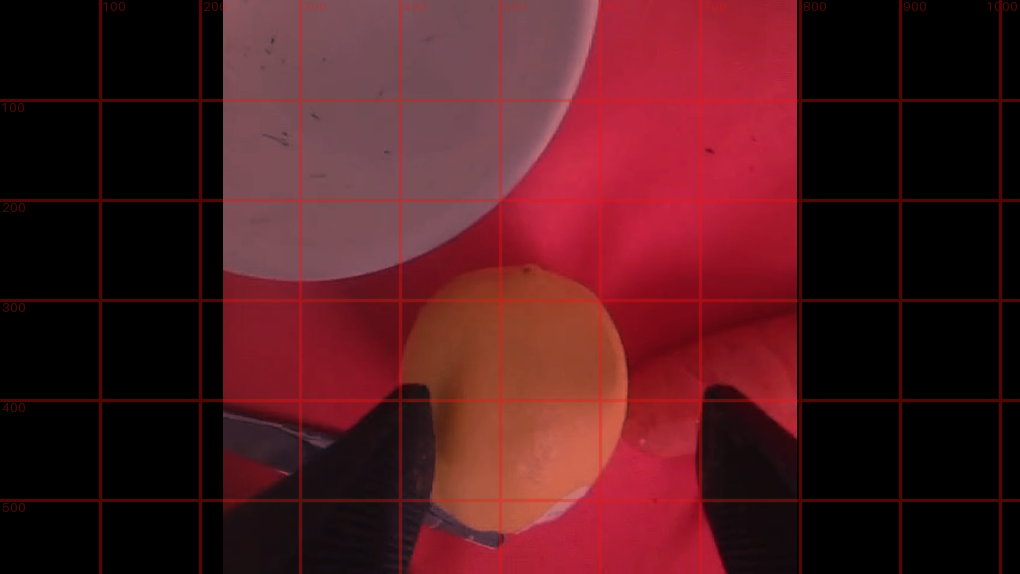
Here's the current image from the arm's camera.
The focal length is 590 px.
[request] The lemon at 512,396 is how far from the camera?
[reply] about 12.4 centimetres
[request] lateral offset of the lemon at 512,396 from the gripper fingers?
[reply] left: 1.2 centimetres
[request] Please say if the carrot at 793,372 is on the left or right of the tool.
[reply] right
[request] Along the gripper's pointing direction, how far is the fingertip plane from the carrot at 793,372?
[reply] about 2.8 centimetres
